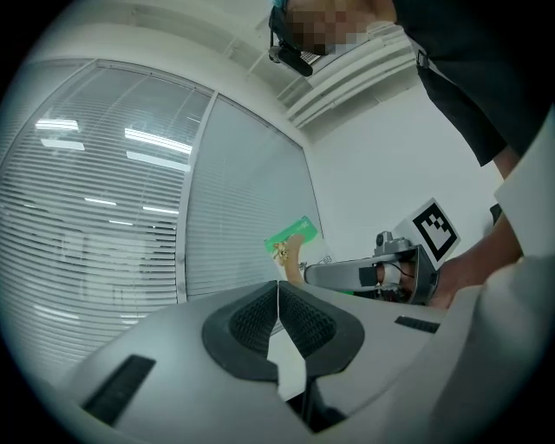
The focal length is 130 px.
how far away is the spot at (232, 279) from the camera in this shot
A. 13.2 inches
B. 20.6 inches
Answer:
B.
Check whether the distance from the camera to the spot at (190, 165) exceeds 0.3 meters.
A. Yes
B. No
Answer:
A.
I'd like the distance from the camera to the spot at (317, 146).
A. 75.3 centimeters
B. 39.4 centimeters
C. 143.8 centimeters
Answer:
C.
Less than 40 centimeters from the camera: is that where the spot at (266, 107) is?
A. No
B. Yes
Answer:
A.
